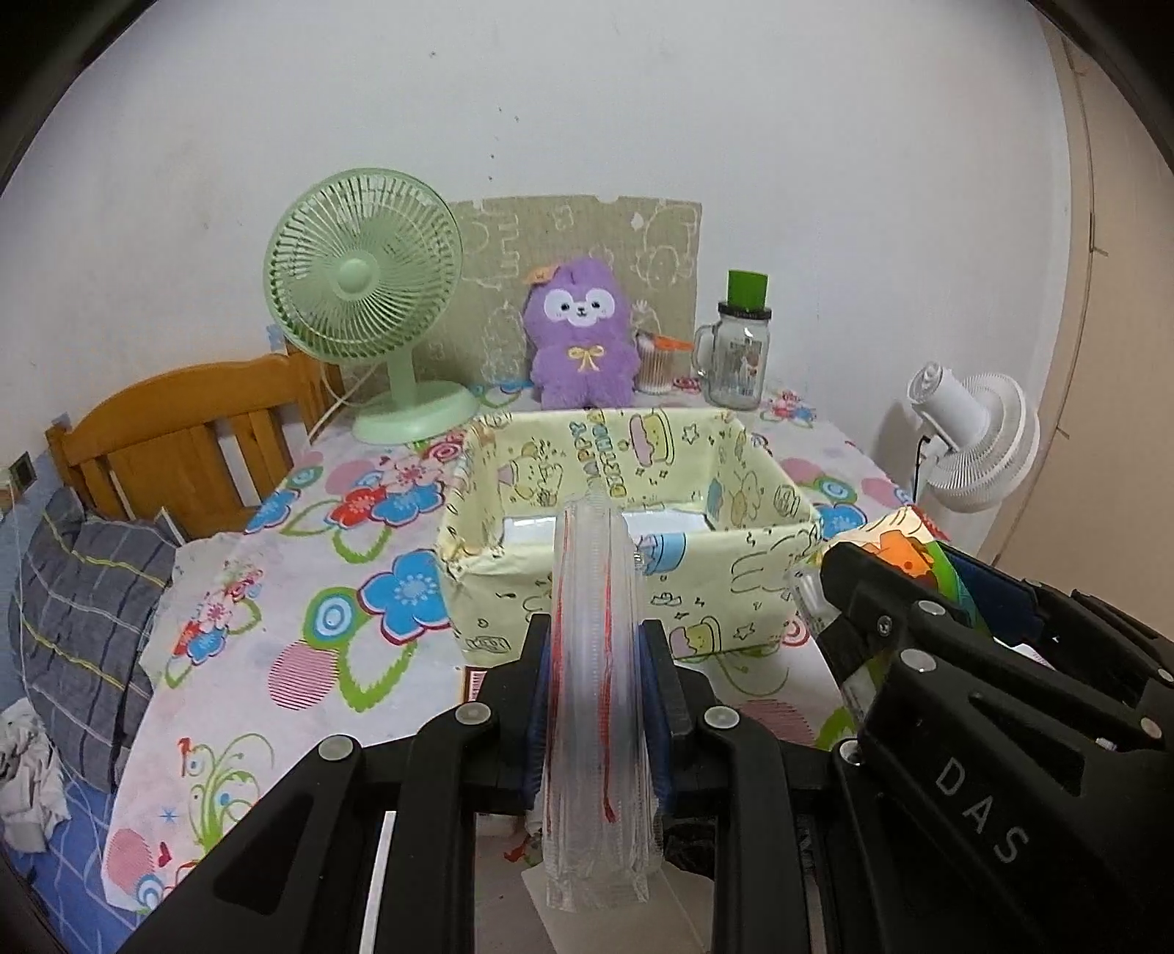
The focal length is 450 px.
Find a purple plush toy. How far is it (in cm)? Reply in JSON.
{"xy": [582, 330], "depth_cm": 52.5}
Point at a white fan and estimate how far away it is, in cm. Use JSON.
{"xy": [976, 439], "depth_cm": 57.9}
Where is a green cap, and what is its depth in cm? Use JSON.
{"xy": [748, 291], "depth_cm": 49.4}
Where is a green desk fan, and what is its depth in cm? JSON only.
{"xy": [366, 293], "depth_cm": 36.2}
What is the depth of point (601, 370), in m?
0.534
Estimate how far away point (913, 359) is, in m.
0.702
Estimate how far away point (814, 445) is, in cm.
50.1
